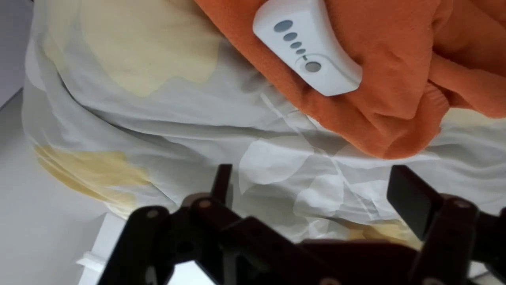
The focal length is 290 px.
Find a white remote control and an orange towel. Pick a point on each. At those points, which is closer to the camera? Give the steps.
White remote control: at (316, 56), depth ~ 25.4 cm
Orange towel: at (387, 79), depth ~ 30.6 cm
Comparison: 25.4 < 30.6
Closer: white remote control
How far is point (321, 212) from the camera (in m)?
0.566
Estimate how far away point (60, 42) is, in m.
0.315
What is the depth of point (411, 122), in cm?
36.3
